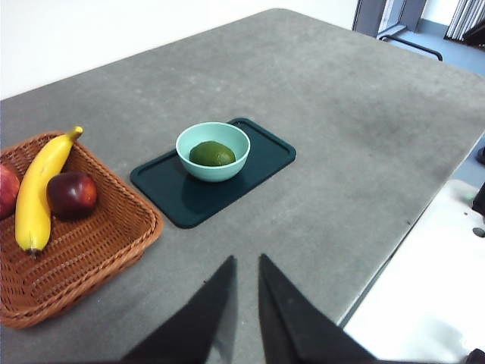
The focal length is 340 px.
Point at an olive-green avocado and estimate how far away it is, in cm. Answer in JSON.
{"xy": [211, 153], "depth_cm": 56.0}
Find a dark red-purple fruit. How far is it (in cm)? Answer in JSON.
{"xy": [72, 195], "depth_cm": 46.3}
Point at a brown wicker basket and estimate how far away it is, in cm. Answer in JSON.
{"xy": [91, 242], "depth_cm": 47.3}
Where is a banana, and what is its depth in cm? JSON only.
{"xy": [42, 190], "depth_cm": 48.2}
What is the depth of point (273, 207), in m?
0.546
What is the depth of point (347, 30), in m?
1.093
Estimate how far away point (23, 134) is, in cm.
65.4
